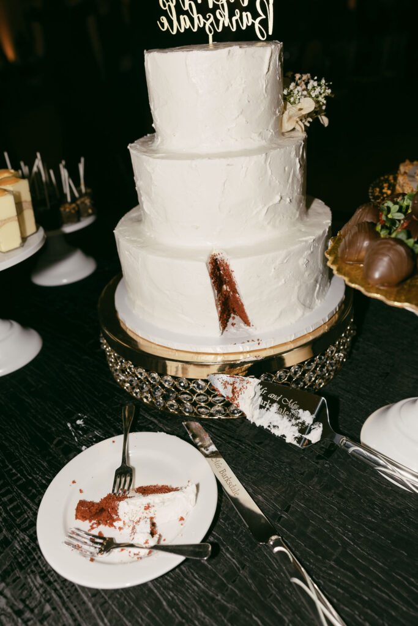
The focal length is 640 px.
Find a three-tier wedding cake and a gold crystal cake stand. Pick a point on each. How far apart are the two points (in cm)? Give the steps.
Three-tier wedding cake: pixel (220, 202), depth ≈ 72.6 cm
Gold crystal cake stand: pixel (192, 368), depth ≈ 72.9 cm
Difference in the image plane ≈ 19.2 cm
Depth difference = 72.9 − 72.6 = 0.3 cm
Distance = √(difference in the image plane² + depth difference²) = √(19.2² + 0.3²) = 19.2 cm
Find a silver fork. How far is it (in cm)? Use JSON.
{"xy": [109, 544], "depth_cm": 60.1}
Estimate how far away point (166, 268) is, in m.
0.746
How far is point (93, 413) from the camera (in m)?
0.792
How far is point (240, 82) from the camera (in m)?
0.702
